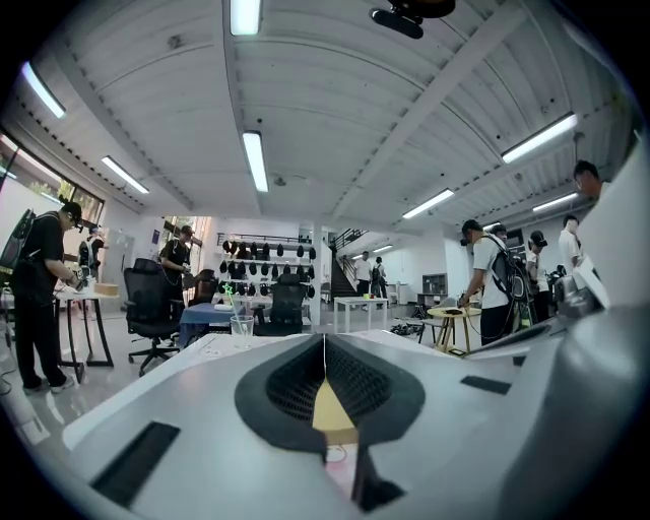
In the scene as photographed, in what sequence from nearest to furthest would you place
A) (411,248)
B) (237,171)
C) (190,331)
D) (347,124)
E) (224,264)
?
(190,331) < (347,124) < (237,171) < (224,264) < (411,248)

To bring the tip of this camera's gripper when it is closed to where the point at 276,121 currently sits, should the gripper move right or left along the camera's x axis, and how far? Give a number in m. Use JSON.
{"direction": "left", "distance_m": 0.600}

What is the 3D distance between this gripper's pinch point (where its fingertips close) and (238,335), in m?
0.480

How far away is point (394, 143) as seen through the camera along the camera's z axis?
1655 mm

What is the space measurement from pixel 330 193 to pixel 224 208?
2785mm

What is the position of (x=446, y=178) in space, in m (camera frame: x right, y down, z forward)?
(2.321, -1.570, 2.258)

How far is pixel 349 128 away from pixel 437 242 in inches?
176.01

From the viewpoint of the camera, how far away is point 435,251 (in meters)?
4.383

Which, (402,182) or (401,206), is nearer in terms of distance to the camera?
(402,182)

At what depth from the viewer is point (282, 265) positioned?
3.216m

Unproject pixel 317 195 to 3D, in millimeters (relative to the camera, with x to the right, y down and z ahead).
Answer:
(-156, -1481, 3325)

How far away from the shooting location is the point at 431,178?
93.01 inches

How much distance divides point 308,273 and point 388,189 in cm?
249.3

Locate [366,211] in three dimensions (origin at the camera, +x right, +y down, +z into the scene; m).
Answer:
(1.144, -1.338, 4.009)

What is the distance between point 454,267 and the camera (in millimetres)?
3978

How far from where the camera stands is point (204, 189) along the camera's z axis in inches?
106.60

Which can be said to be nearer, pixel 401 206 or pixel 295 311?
pixel 295 311

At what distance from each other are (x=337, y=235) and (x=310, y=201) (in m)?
2.844

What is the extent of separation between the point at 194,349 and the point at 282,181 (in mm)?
2485

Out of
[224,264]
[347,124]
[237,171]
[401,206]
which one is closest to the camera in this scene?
[347,124]

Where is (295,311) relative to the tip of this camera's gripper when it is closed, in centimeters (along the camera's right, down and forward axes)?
(-39.6, 62.2, 185.4)

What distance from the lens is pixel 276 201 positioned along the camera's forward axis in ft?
11.626

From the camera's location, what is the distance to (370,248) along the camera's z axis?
558.2 centimetres

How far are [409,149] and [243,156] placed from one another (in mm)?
2569

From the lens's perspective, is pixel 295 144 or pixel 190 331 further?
pixel 295 144

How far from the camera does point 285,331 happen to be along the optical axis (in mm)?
1749

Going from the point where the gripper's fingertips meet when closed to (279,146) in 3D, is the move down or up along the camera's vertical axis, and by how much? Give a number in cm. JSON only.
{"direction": "up", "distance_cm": 173.3}
